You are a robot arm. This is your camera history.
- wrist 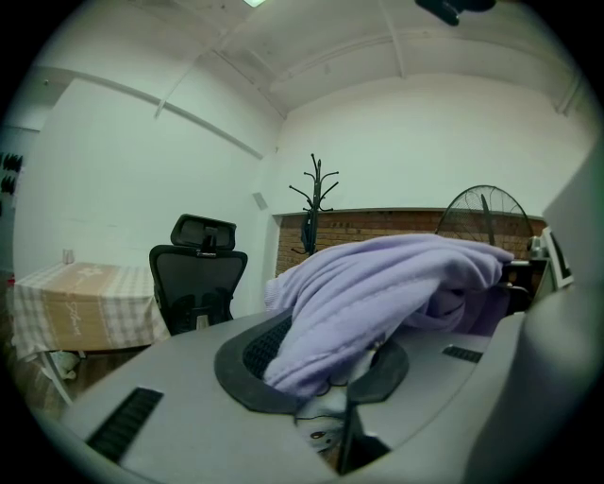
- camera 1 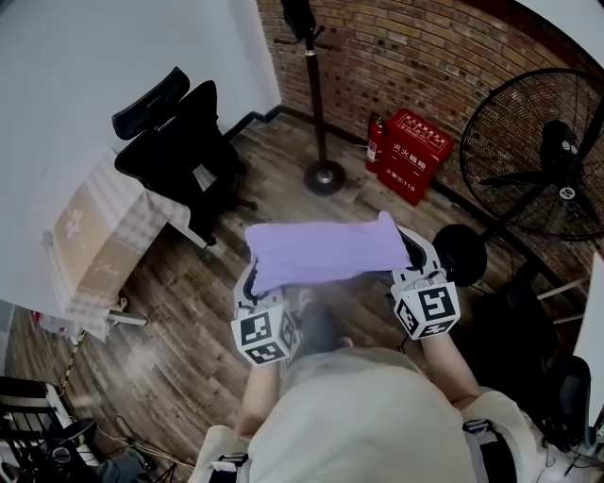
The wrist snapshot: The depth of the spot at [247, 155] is 57.0 in.
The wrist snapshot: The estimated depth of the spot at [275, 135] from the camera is 66.7 in.
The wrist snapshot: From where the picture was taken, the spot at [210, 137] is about 42.2 in away.
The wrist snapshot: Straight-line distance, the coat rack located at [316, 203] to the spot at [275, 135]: 58.2 in.
